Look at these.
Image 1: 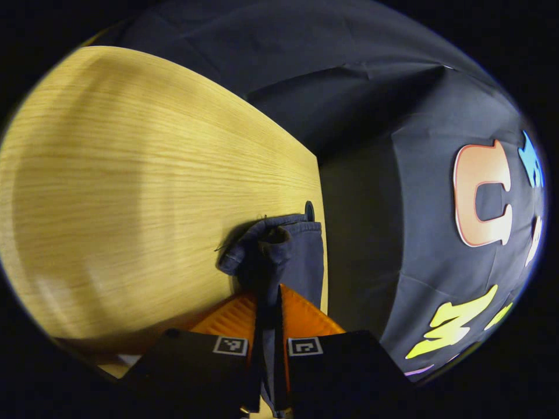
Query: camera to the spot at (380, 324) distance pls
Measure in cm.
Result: Somewhere near 36.8 centimetres.
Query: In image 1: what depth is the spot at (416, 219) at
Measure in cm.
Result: Its depth is about 33.5 centimetres.
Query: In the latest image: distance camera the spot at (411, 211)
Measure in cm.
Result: It's about 33.9 centimetres away.
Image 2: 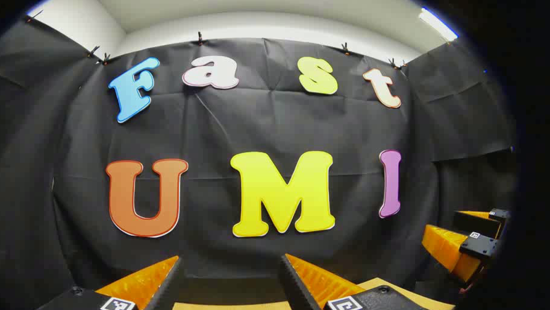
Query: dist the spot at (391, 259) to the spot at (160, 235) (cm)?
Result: About 85.6 centimetres.
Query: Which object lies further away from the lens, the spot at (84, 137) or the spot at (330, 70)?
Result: The spot at (330, 70) is the more distant one.
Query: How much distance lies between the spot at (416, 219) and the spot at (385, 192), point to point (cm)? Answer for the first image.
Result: They're about 10.3 centimetres apart.
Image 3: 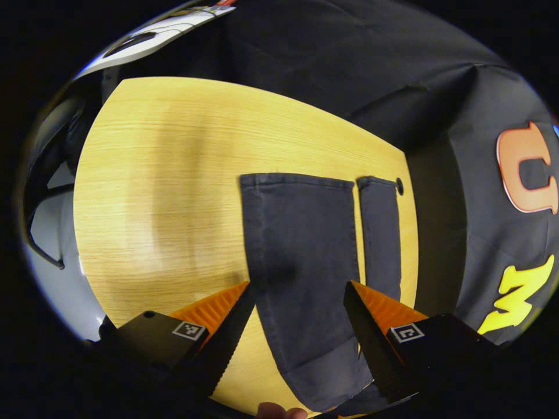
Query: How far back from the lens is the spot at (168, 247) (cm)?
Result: Roughly 14.6 centimetres.
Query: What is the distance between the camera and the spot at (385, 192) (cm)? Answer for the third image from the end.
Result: Roughly 36.9 centimetres.
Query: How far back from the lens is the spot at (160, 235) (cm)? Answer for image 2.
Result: 48.4 centimetres, roughly.
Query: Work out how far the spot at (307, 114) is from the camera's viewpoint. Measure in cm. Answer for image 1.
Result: Its depth is about 43.4 centimetres.
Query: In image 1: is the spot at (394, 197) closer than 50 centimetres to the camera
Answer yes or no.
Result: yes
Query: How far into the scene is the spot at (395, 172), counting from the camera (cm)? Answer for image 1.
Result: Roughly 35.0 centimetres from the viewpoint.
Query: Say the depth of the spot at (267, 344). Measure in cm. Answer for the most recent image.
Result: That's 17.7 centimetres.
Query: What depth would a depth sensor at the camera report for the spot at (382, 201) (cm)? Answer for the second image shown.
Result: The spot at (382, 201) sits about 63.3 centimetres away.
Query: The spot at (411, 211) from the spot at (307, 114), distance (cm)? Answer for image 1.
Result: It comes to 37.7 centimetres.
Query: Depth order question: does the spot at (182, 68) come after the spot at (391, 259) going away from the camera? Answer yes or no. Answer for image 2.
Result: yes
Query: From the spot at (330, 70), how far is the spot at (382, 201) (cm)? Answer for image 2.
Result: Somewhere around 67.0 centimetres.
